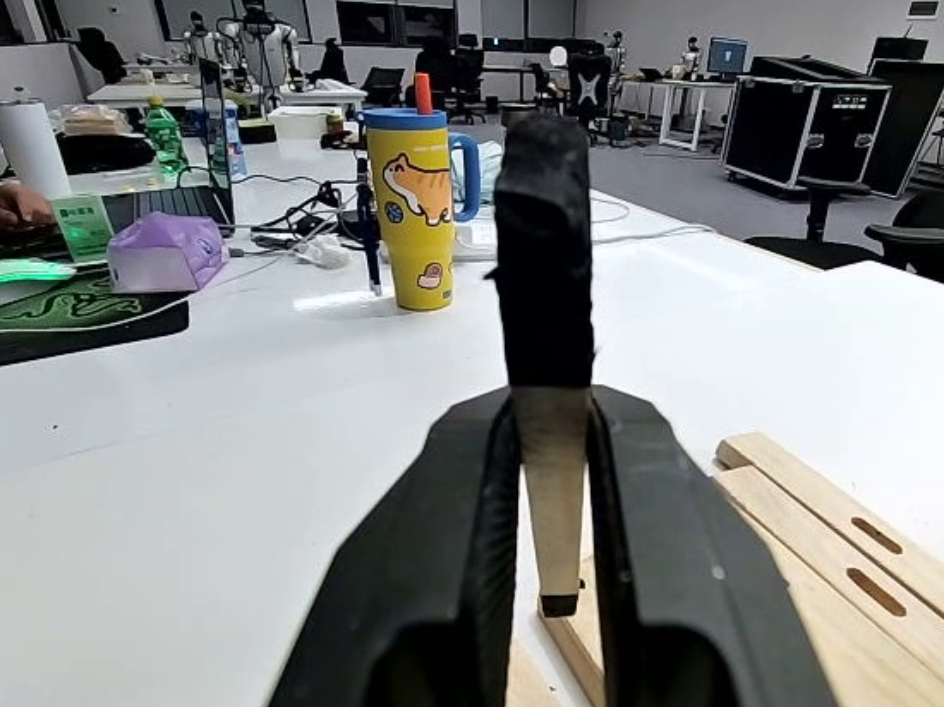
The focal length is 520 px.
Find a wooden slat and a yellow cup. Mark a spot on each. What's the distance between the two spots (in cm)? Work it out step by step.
Wooden slat: pixel (903, 616), depth ≈ 26.6 cm
Yellow cup: pixel (411, 145), depth ≈ 51.5 cm
Offset across the image ≈ 47.0 cm
Depth offset = 51.5 - 26.6 = 24.9 cm
Total distance = √(offset across the image² + depth offset²) = √(47.0² + 24.9²) = 53.2 cm
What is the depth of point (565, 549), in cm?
11.1
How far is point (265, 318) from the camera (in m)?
0.579
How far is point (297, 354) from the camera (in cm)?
51.2
